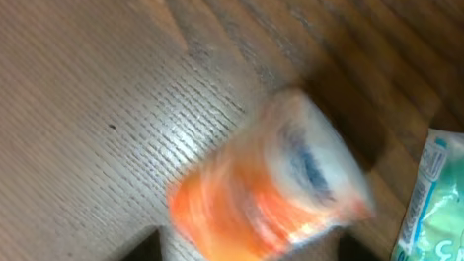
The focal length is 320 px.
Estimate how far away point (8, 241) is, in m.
0.196
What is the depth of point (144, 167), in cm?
16.5
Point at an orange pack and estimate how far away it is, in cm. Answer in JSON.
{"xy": [276, 189], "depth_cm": 10.6}
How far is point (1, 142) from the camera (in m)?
0.178
